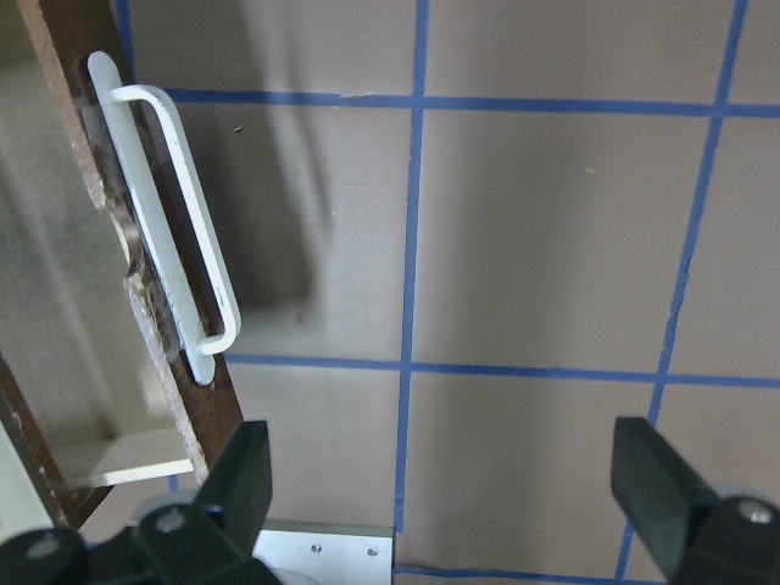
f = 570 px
Operator: quick check: the handle @ <115, 94> left or right of the tool tip
Robot: left
Operator: How far must you still advance to be level with the handle @ <115, 94>, in mm? Number only.
Robot: 176
Operator: Teleop question: on the wrist feed, do I drive up or down to aim at the handle @ <115, 94>?
Robot: up
